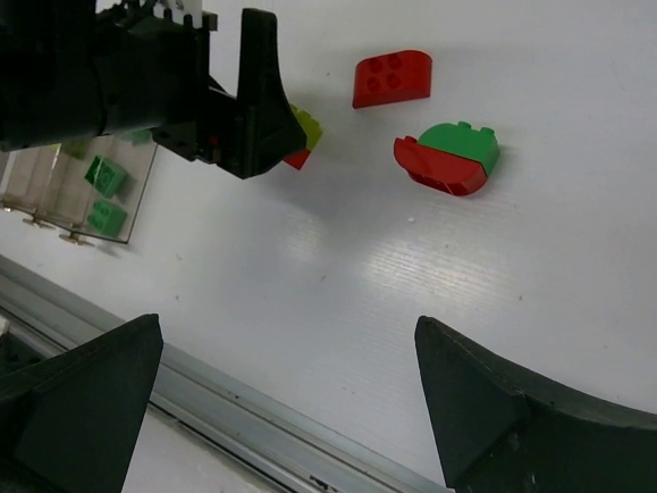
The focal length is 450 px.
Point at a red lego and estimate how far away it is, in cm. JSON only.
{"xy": [390, 78], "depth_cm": 33.9}
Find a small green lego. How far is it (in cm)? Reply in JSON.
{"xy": [106, 216], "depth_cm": 47.7}
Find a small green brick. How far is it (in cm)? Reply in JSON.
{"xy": [310, 125], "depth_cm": 37.0}
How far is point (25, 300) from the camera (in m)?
0.581
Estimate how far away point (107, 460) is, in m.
0.110
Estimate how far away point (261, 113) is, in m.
0.282
